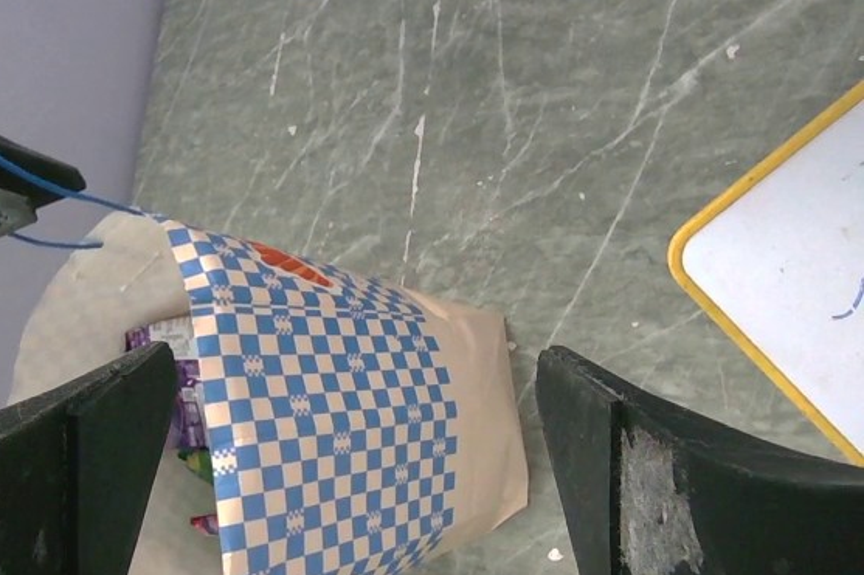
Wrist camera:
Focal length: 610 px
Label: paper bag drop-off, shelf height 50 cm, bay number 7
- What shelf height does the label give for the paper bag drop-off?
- 50 cm
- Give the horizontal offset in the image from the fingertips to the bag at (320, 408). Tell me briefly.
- 2.8 centimetres to the left.
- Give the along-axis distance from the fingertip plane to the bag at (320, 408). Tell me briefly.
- Around 7.1 centimetres to go.
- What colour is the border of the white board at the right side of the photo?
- The border of the board is yellow.
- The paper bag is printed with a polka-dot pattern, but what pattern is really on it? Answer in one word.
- Checkered
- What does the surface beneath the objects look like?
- It is a marble-patterned surface with pale veins running across it.
